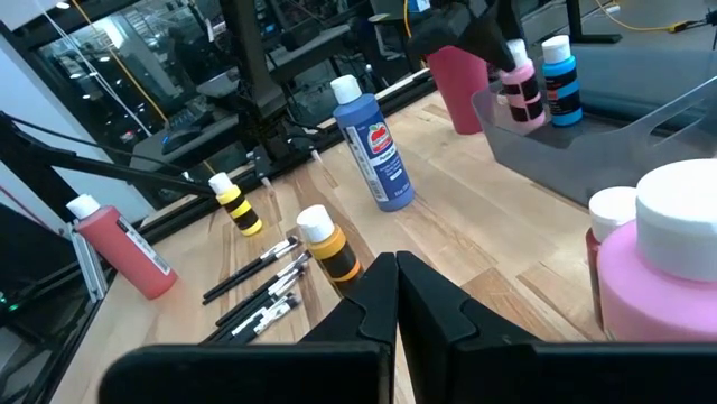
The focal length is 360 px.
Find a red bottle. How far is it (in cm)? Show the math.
Location: (105, 229)
Opposite edges: (76, 198), (164, 291)
Span in the image = √((164 − 76)² + (291 − 198)²) = 128 px
True span ≈ 16.4 cm
Distance from the camera = focal length × true span ÷ span in the image = 360 × 16.4 ÷ 128 = 46.1 cm
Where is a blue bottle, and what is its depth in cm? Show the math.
Location: (356, 112)
Opposite edges: (342, 77), (399, 209)
Span in the image = √((399 − 342)² + (209 − 77)²) = 144 px
True span ≈ 16.6 cm
Distance from the camera = focal length × true span ÷ span in the image = 360 × 16.6 ÷ 144 = 41.5 cm
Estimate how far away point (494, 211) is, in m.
0.374
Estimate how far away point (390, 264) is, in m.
0.094
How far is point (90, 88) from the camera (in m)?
3.179
